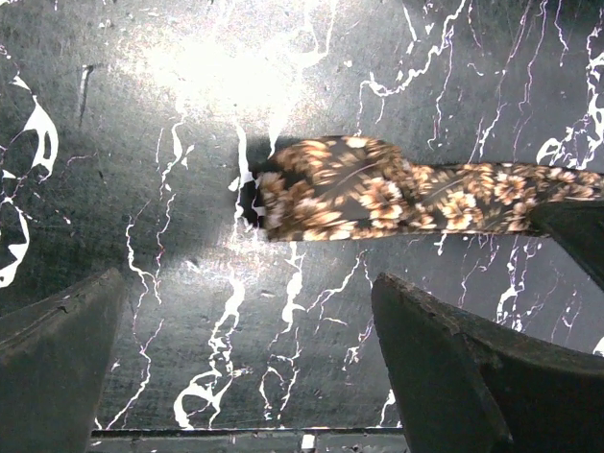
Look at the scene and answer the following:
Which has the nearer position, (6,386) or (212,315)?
(6,386)

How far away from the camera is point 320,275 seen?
0.234 meters

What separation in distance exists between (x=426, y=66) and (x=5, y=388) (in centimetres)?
23.4

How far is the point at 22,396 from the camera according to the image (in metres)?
0.078

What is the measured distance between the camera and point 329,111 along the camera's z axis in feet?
0.698

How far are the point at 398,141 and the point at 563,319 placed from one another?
0.729 feet

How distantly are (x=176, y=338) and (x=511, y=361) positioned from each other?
0.166m

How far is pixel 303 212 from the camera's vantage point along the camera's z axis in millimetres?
185

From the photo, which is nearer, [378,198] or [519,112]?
[378,198]

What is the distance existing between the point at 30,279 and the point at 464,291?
25.7cm

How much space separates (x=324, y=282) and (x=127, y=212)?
11.4cm

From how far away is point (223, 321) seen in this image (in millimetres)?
214

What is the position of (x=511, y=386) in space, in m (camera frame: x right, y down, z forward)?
(0.035, 0.027, 0.075)

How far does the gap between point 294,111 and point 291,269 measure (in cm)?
8.2

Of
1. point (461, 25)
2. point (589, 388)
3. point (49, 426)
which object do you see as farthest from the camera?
point (461, 25)

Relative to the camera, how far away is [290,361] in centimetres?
23.9

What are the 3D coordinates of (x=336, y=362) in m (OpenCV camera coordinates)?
(0.020, 0.083, 0.255)

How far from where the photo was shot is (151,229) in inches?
7.30

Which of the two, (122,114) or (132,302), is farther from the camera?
(132,302)

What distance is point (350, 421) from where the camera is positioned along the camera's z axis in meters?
0.273

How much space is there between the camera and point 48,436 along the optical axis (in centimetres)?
8.9

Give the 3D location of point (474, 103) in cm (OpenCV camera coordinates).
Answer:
(10.0, -7.2, 25.4)

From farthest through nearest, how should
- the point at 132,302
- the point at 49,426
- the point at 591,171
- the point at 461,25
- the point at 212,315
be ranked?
the point at 591,171 → the point at 461,25 → the point at 212,315 → the point at 132,302 → the point at 49,426
